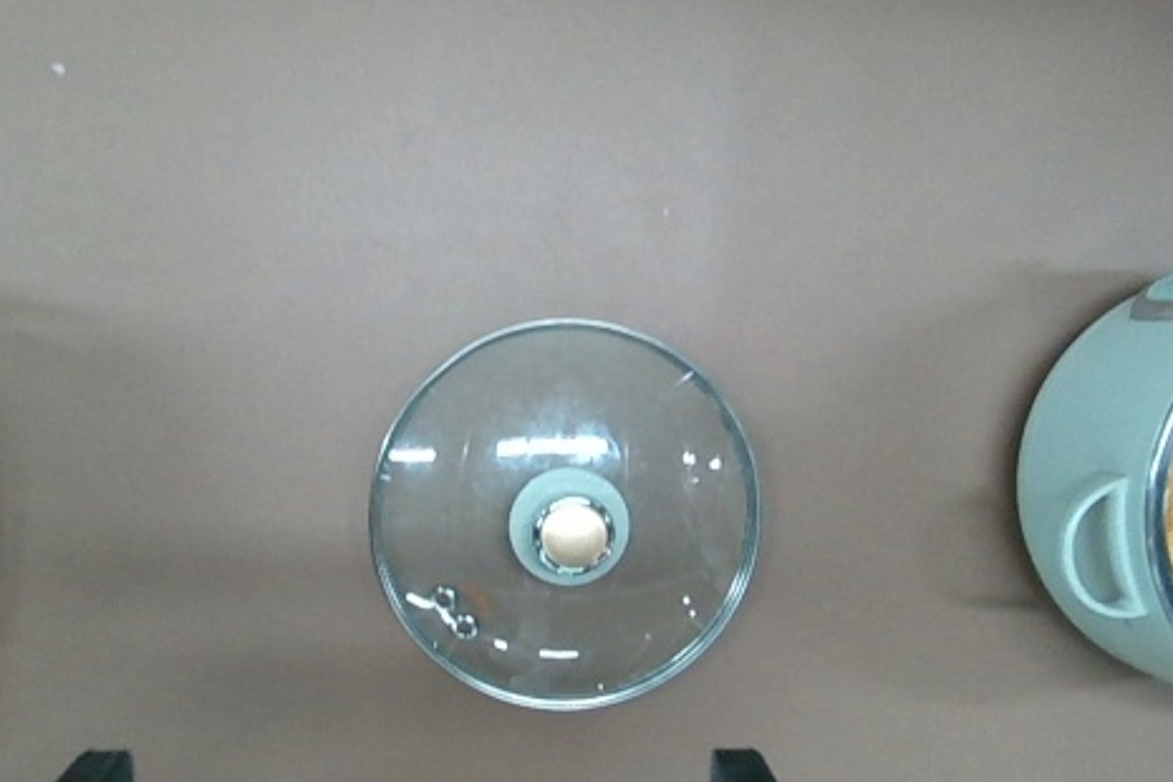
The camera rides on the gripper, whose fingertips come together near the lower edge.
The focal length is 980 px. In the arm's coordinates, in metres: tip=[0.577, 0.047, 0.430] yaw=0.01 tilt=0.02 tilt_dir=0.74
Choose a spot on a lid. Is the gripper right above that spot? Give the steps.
Lid: at (563, 518)
Where the gripper would land: (461, 450)
Offset right in the picture ≈ 0.060 m
Offset up in the picture ≈ -0.037 m
Picture right, in the arm's axes = (cos(yaw), sin(yaw)) = (cos(0.01), sin(0.01)) = (1.000, 0.010)
Picture up, in the arm's axes = (-sin(yaw), cos(yaw)) = (-0.010, 1.000)
Move = offset right × picture right + offset up × picture up = 0.060 × (1.000, 0.010) + (-0.037) × (-0.010, 1.000) = (0.060, -0.036) m
Target = tip + move = (0.577, 0.047) + (0.060, -0.036) = (0.637, 0.011) m
Length of the move = √(0.060² + (-0.036)²) = 0.070 m
Lined up (within 0.02 m)? 0.070 ≥ 0.02, so no
